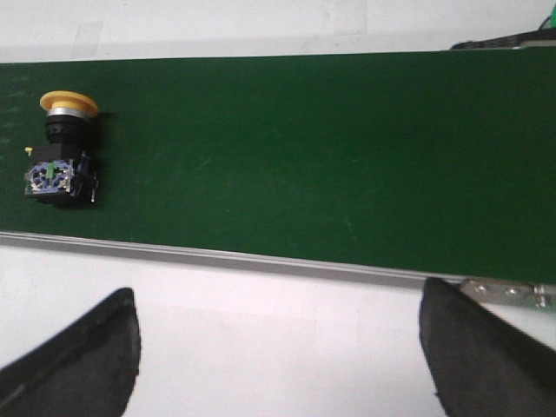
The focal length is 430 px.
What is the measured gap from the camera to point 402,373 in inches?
11.76

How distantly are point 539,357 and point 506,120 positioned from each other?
0.761 ft

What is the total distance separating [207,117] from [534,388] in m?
0.282

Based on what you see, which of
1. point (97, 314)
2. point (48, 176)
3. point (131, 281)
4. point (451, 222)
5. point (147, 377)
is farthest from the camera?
point (131, 281)

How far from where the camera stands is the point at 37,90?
362 mm

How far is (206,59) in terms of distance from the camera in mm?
336

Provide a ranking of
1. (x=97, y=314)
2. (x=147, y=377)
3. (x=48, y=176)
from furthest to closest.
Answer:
(x=147, y=377) > (x=48, y=176) > (x=97, y=314)

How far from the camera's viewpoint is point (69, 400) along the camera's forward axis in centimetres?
7.9

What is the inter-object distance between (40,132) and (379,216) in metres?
0.274

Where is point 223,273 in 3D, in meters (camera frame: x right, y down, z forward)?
(-0.042, 0.061, 0.350)

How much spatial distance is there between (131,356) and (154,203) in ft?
0.675

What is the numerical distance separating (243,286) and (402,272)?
13.7 cm

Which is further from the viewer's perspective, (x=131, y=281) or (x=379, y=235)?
(x=131, y=281)

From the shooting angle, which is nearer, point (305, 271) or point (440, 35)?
point (305, 271)

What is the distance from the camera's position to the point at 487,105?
0.905ft

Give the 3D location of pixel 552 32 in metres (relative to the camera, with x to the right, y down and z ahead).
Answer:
(0.189, -0.113, 0.293)

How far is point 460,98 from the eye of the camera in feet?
0.923

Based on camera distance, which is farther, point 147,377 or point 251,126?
point 147,377

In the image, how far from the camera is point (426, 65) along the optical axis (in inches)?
11.57

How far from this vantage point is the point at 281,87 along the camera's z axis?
0.313 meters

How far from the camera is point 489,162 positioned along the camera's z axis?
0.865ft

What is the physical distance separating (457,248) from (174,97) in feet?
0.746

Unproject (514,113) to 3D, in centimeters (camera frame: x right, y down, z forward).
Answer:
(15.0, -5.3, 27.1)
